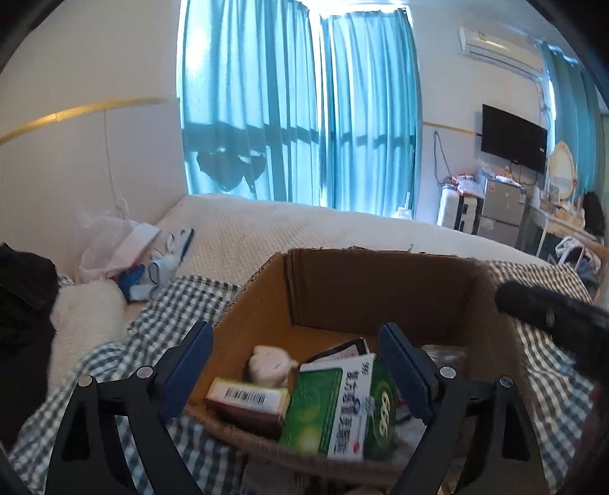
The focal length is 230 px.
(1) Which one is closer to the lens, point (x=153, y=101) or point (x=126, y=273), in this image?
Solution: Point (x=126, y=273).
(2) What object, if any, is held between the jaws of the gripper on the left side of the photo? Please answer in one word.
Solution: Nothing
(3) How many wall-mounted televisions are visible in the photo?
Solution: One television.
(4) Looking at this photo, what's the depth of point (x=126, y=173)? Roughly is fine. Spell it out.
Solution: Six hundred three millimetres.
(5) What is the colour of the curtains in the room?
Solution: The curtains are turquoise blue.
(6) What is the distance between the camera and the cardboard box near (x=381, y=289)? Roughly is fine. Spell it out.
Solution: Two hundred eighty-six millimetres.
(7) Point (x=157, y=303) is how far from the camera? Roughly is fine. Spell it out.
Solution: Three hundred seventy-eight millimetres.
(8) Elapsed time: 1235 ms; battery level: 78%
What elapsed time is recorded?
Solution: 1235 ms
